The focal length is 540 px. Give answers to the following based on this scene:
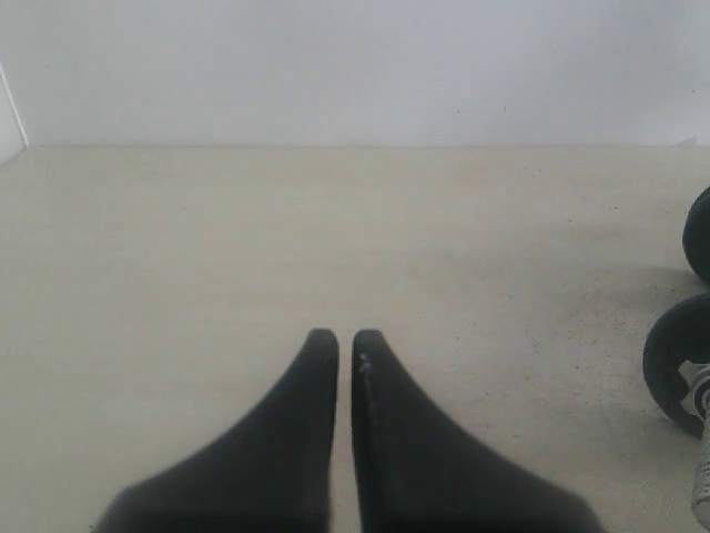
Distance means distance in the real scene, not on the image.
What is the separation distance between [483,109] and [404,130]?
0.09m

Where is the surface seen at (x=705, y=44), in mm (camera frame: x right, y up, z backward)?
(347, 194, -544)

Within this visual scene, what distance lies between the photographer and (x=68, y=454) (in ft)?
0.98

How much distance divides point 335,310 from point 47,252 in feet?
0.85

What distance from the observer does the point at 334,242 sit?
46.1 centimetres

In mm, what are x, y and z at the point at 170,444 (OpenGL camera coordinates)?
(-100, -111, -302)

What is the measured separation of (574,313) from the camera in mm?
377

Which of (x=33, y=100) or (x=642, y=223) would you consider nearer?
(x=642, y=223)

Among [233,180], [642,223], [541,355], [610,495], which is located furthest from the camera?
[233,180]

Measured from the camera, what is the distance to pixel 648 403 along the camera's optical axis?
31.1cm

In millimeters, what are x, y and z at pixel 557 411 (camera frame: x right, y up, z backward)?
(115, -95, -309)

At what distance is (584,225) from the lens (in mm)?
465

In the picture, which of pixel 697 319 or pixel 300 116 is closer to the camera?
pixel 697 319

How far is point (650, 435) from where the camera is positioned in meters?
0.29

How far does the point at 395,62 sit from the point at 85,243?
34.2 centimetres

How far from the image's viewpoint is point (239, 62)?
0.57m

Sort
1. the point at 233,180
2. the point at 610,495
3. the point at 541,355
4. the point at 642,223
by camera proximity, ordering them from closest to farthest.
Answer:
the point at 610,495, the point at 541,355, the point at 642,223, the point at 233,180

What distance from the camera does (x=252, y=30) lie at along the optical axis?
548 millimetres

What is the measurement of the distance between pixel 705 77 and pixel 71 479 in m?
0.65

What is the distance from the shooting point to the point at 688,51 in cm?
54.7

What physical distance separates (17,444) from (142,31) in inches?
16.04

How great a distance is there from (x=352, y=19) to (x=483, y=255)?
0.892 feet

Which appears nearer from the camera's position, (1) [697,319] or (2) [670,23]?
(1) [697,319]
